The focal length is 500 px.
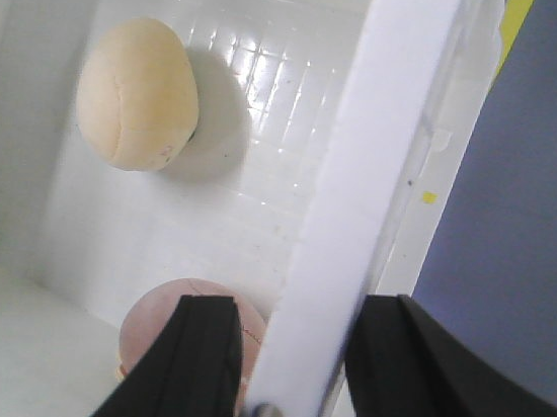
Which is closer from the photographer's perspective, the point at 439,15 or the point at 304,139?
the point at 439,15

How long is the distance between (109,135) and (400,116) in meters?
0.240

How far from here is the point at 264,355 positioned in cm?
8.6

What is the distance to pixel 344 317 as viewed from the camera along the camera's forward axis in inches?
3.45

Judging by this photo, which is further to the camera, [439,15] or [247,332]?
[247,332]

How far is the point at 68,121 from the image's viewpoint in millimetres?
391

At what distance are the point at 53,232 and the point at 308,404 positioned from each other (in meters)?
0.368

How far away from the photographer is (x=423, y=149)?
3.62 inches

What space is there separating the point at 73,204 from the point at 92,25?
13.8cm

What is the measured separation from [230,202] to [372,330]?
0.853 ft

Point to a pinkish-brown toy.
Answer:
[150, 320]

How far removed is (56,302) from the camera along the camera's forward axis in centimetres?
39.2

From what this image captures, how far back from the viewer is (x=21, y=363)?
0.314 meters

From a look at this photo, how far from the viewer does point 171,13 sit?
356 millimetres

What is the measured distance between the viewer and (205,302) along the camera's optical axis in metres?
0.102

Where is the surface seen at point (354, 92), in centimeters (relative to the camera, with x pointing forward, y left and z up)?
(8.6, -1.3, 2.0)

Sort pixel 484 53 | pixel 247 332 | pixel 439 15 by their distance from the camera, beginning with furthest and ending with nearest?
pixel 247 332, pixel 484 53, pixel 439 15

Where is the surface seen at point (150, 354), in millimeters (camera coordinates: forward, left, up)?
(87, 22, -25)
